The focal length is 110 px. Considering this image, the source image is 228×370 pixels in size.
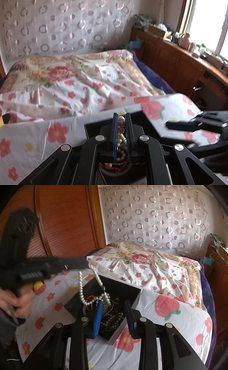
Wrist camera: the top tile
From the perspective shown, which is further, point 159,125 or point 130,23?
point 130,23

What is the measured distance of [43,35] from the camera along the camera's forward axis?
4.344ft

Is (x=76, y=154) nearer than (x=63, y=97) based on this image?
Yes

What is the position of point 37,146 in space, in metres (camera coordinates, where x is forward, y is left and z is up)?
(0.186, 0.175, -0.123)

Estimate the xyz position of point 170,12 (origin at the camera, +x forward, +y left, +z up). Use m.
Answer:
(1.419, -0.968, 1.413)

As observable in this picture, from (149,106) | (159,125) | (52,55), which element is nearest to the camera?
(159,125)

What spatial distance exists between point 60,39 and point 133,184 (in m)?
1.925

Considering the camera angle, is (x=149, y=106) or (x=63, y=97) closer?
(x=149, y=106)

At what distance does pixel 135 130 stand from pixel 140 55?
6.103ft

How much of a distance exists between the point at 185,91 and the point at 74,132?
1.402 metres

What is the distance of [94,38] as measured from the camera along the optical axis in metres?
1.766

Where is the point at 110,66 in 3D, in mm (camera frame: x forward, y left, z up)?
(1035, 37, 244)

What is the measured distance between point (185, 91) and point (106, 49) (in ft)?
4.957

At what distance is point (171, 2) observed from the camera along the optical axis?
1.303 metres

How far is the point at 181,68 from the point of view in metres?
1.201

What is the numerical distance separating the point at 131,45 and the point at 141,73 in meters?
0.829

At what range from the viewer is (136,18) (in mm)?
1723

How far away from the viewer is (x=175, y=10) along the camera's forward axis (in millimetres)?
1304

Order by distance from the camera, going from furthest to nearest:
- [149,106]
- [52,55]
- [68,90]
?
[52,55], [68,90], [149,106]

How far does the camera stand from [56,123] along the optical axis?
242 mm

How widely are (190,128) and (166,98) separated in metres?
0.234

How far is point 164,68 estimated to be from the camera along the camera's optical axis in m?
1.461

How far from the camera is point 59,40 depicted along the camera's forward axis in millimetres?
1515
